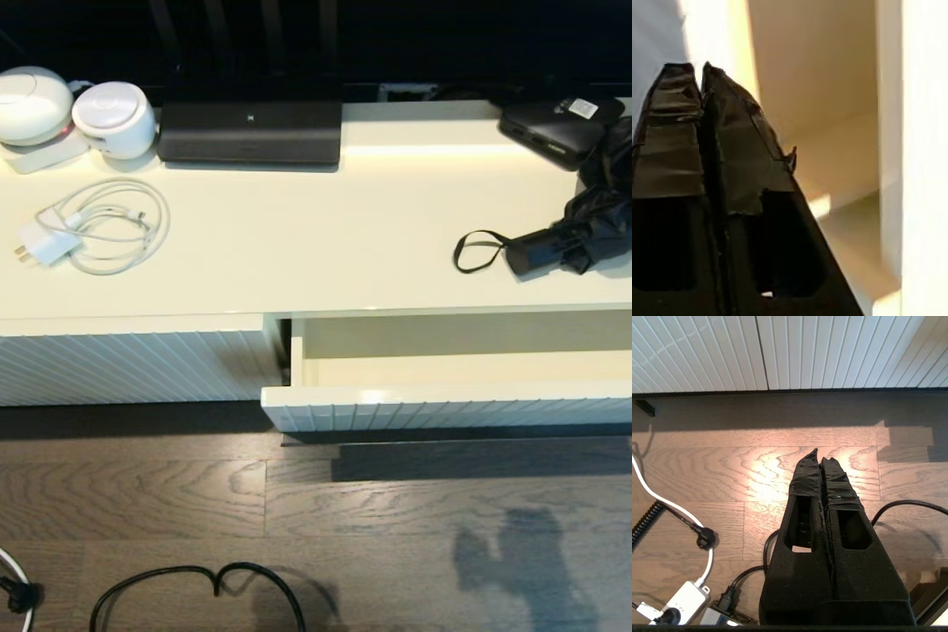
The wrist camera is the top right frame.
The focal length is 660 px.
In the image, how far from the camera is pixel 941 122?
0.346 m

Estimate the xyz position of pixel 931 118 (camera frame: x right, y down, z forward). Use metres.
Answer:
(0.066, -0.020, 0.342)

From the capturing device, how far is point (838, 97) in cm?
47.6

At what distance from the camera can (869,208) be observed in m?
0.429

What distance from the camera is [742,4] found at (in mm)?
399

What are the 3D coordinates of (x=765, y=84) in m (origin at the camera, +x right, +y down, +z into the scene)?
(-0.017, -0.048, 0.437)

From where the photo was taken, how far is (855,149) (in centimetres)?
45.3

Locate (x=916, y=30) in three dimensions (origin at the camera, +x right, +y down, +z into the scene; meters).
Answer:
(0.054, -0.057, 0.309)

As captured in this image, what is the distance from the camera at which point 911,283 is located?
404 millimetres

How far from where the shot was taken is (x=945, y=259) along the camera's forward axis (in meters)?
0.406

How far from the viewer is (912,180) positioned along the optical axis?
357 millimetres

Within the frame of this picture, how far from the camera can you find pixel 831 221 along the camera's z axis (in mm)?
433
